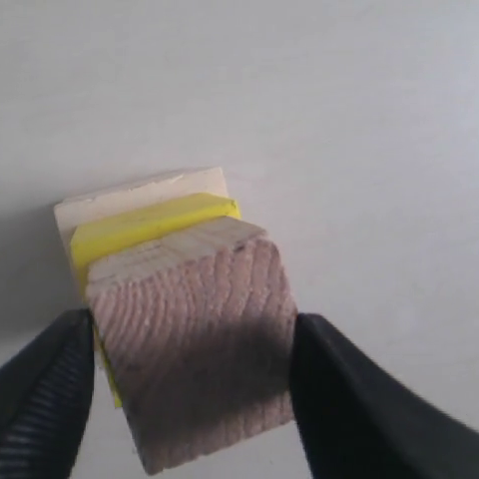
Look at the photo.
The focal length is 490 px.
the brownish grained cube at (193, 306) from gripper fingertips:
1 cm
